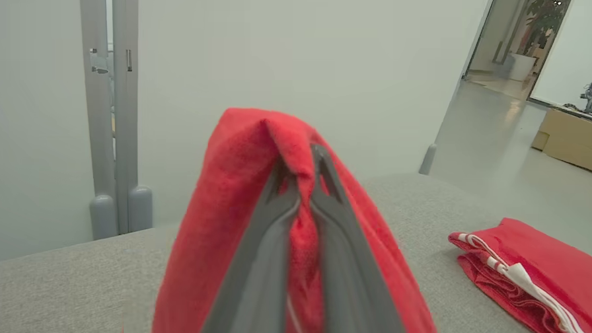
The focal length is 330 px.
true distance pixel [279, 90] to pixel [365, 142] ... 35.8 cm.
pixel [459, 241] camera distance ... 40.9 cm.
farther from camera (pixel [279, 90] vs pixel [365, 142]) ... Pixel [365, 142].
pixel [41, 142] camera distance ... 49.4 cm.
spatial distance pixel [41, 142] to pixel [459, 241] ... 62.4 cm.
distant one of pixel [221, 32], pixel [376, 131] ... Pixel [376, 131].
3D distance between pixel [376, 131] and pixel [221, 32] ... 54.4 cm.
